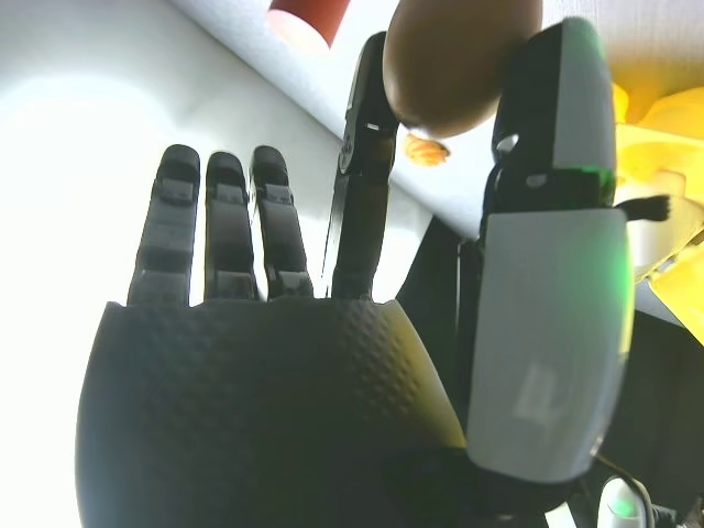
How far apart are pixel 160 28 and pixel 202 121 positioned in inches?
2.65

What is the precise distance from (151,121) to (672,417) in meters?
1.123

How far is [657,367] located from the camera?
31.17 inches

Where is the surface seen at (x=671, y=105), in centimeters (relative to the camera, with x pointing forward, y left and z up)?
(12.9, -12.3, 6.6)

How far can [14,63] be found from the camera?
7.71 inches

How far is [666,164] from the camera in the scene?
15.0 cm

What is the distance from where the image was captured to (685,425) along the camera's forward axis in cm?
75.9

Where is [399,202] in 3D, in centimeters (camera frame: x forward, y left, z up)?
(53.3, -6.8, 10.8)

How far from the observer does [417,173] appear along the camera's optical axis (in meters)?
0.404

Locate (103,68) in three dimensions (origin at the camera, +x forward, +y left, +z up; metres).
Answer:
(0.226, 0.170, 0.139)

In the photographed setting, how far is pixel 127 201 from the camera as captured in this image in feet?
0.864

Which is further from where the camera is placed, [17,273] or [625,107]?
[17,273]

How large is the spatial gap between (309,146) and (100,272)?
0.739ft

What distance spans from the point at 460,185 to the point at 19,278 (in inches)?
15.45

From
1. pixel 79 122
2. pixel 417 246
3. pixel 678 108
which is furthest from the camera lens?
pixel 417 246

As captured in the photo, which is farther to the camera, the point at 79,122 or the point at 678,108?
the point at 79,122

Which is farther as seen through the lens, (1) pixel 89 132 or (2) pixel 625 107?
(1) pixel 89 132

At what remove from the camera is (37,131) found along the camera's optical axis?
21.3 cm

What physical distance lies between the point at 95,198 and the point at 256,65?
166 millimetres

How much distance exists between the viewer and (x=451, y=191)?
421mm

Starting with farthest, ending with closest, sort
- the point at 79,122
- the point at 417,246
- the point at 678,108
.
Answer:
the point at 417,246 → the point at 79,122 → the point at 678,108

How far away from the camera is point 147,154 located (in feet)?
0.859

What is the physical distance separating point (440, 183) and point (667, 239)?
0.866ft
